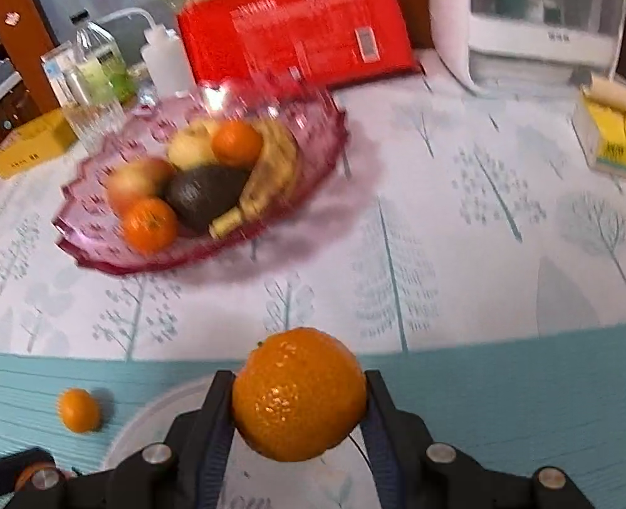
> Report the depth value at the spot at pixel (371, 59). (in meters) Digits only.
0.445
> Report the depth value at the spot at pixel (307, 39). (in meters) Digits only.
0.416
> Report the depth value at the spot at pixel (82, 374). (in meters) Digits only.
0.265
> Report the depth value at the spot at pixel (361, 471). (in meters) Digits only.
0.201
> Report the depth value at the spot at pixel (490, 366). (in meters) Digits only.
0.230
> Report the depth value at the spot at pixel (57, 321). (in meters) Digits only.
0.303
